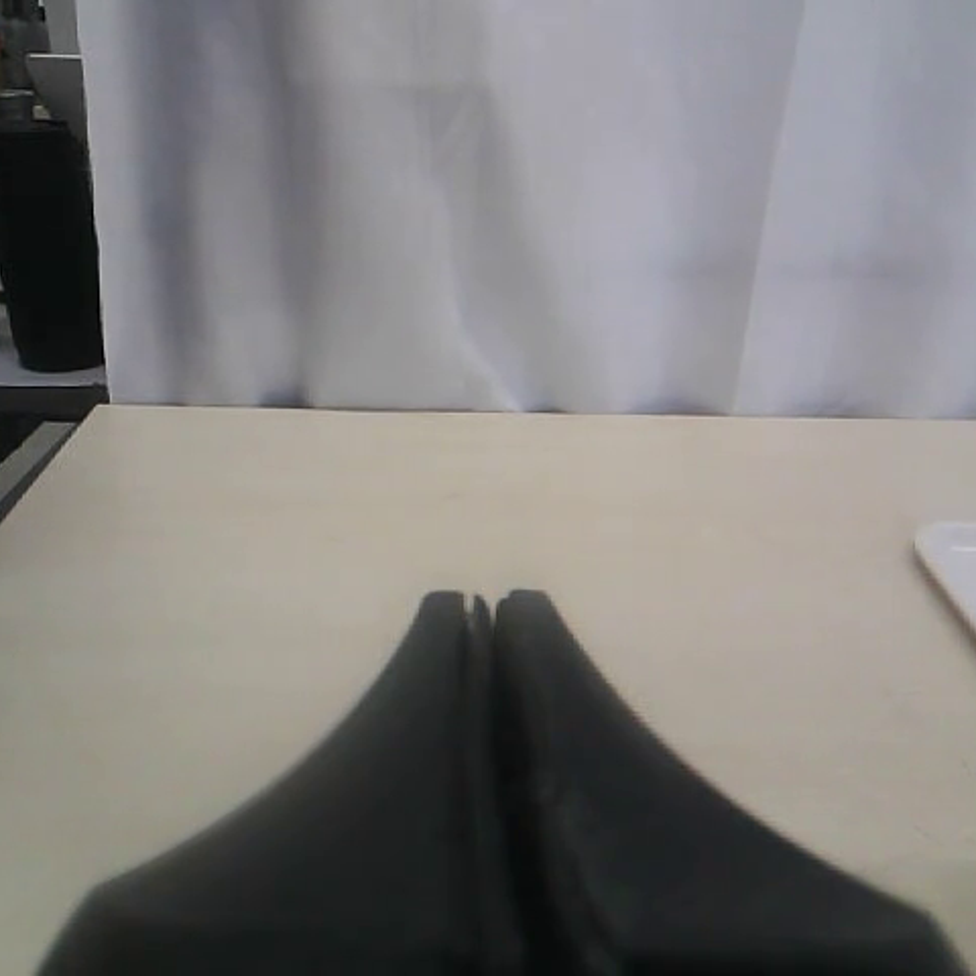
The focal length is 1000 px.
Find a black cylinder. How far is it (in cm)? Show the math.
Pixel: (29, 157)
Edges: (25, 121), (67, 371)
Size in the image = √((67 - 25)² + (371 - 121)²) = 254 px
Real size ≈ 19.9 cm
Distance from the camera = focal length · real size / size in the image = 1000 · 19.9 / 254 = 78.3 cm
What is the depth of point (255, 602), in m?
0.490
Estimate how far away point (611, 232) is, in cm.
63.8
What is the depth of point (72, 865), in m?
0.348
